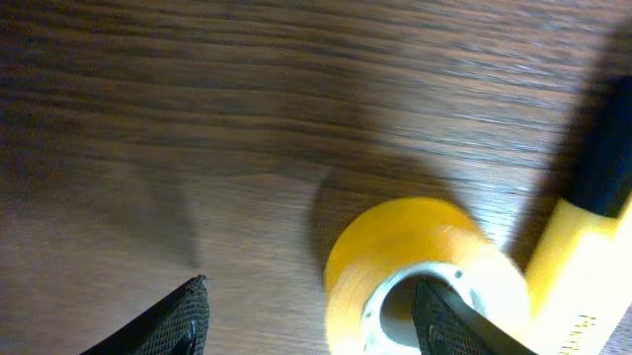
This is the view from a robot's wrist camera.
### does the black cap fall within 2 inches of gripper tips
Write 1 for yes and 0 for no.
0

### gripper to the yellow highlighter: go left or go right?
right

### For the hand to aim right at the yellow highlighter, up or down according to its camera?
up

